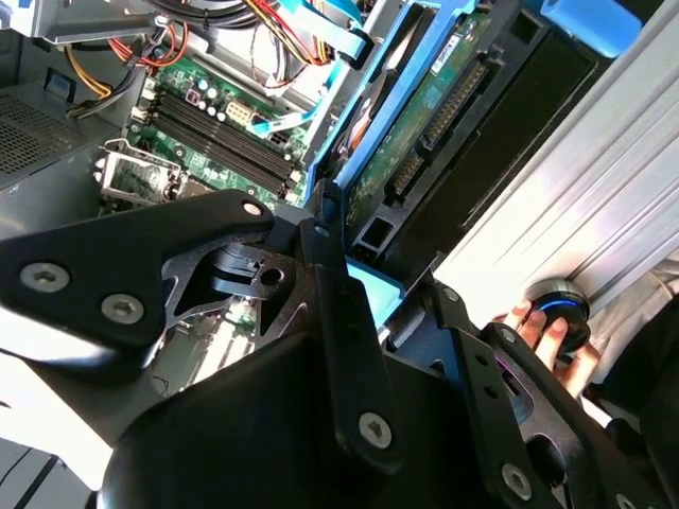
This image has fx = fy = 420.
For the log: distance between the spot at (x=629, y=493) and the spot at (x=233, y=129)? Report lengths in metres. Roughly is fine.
About 0.36 m.
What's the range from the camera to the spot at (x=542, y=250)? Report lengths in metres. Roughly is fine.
The camera is 0.43 m from the spot at (x=542, y=250).
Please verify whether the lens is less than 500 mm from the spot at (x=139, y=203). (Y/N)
Y
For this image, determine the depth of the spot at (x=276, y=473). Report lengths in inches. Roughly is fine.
It's about 2 in away.
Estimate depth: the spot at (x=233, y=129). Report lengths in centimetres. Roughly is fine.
That's 37 cm.
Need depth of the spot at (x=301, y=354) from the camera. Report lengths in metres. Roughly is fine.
The spot at (x=301, y=354) sits about 0.08 m away.
